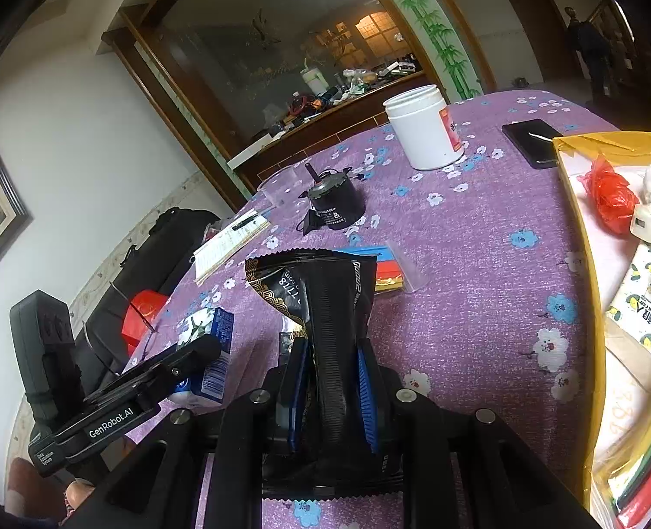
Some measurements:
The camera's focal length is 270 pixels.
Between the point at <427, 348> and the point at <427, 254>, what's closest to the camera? the point at <427, 348>
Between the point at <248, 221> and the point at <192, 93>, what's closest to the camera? the point at <248, 221>
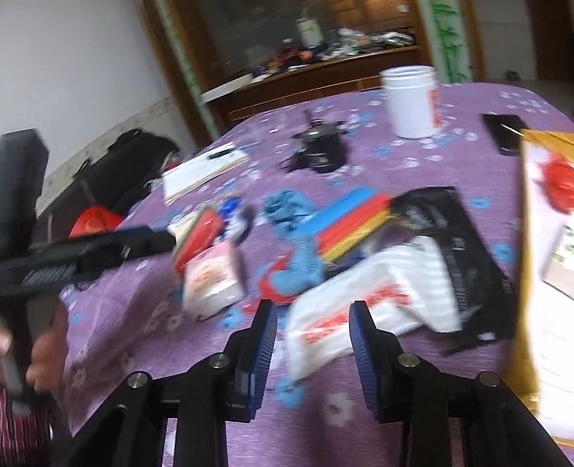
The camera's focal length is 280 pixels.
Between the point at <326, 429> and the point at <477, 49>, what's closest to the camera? the point at <326, 429>
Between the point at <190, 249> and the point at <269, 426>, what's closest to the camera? the point at <269, 426>
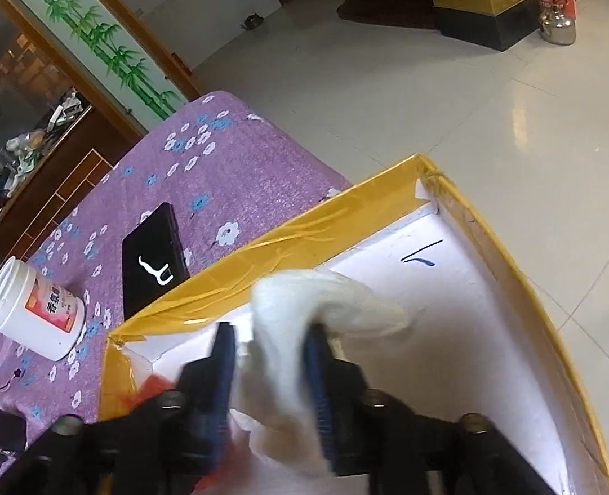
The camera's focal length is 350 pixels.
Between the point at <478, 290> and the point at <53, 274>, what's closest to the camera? the point at <478, 290>
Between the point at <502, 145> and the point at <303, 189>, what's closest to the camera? the point at <303, 189>
